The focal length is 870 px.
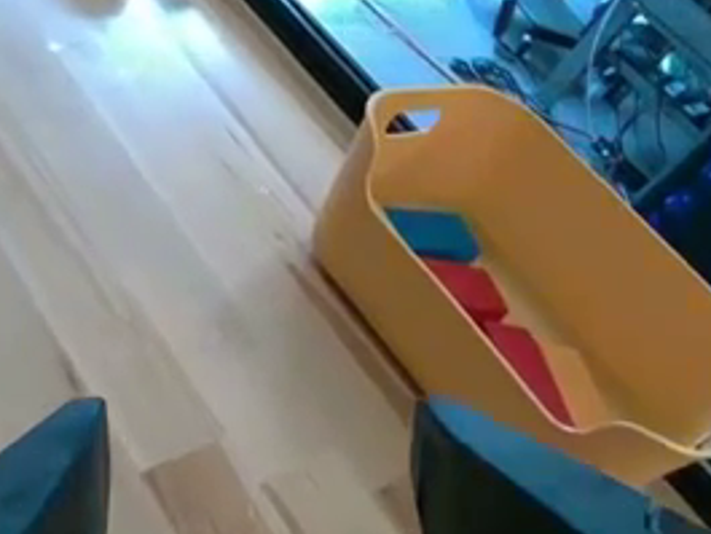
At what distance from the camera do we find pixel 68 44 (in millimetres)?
443

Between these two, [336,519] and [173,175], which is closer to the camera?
[336,519]

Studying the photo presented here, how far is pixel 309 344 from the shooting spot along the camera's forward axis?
390mm

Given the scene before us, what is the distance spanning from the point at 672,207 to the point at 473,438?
285.9 centimetres

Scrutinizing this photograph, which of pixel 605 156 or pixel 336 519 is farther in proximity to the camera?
pixel 605 156

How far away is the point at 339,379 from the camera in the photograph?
0.385 metres

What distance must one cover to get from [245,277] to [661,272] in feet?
0.683

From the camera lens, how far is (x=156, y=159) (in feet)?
1.377

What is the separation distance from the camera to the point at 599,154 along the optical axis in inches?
127.32

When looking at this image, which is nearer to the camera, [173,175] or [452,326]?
[452,326]

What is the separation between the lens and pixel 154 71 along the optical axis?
472mm

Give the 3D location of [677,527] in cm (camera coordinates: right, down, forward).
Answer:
(2.5, 2.1, 7.7)

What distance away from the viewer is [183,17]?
0.530m

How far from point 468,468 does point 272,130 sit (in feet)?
1.387

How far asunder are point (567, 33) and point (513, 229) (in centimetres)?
324.8

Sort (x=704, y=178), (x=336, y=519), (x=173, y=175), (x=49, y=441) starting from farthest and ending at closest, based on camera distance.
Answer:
(x=704, y=178) → (x=173, y=175) → (x=336, y=519) → (x=49, y=441)

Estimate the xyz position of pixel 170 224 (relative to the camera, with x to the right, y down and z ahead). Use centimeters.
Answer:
(-8.5, -2.0, 39.2)

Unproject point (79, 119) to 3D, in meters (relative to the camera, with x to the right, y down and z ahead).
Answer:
(-0.133, -0.072, 0.406)

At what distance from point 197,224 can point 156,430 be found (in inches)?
4.84

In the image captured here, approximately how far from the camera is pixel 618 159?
3241mm

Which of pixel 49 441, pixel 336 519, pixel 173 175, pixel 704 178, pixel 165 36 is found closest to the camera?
pixel 49 441

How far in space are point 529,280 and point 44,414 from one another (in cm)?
29.5

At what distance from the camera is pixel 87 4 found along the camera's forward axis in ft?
1.577
